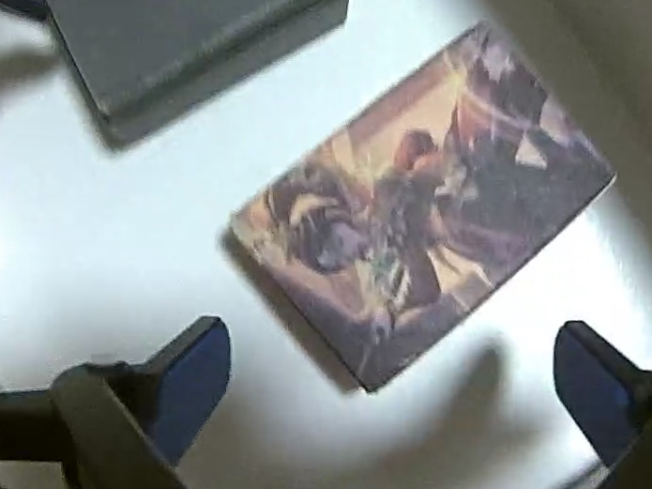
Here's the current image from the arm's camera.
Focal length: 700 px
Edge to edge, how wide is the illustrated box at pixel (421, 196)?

About 5.6cm.

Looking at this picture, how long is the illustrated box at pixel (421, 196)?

About 8.7cm.

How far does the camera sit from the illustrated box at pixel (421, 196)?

About 17.4cm.

